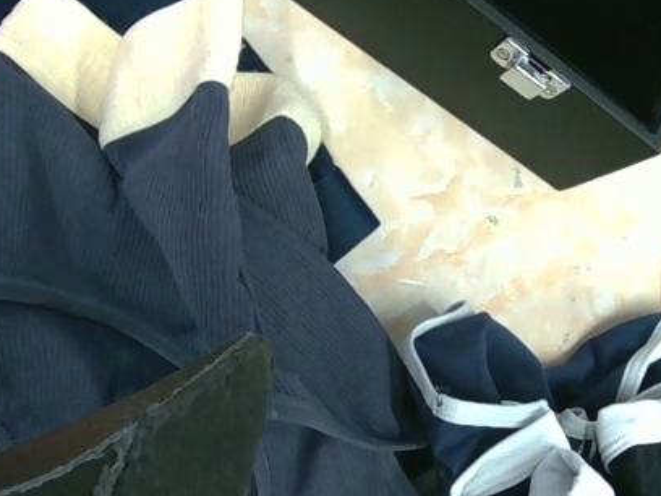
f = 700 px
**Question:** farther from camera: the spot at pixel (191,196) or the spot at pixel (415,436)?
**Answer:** The spot at pixel (415,436).

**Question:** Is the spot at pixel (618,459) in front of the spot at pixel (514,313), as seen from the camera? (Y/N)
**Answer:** Y.

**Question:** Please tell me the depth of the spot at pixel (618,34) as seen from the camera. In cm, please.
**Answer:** Approximately 29.5 cm.

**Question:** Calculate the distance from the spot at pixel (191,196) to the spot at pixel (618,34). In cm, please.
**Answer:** Approximately 20.0 cm.

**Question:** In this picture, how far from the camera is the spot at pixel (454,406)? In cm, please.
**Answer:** Approximately 25.1 cm.

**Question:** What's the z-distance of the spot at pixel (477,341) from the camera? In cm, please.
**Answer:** Approximately 26.7 cm.

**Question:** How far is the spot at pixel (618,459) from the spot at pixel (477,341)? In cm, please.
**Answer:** Approximately 7.3 cm.

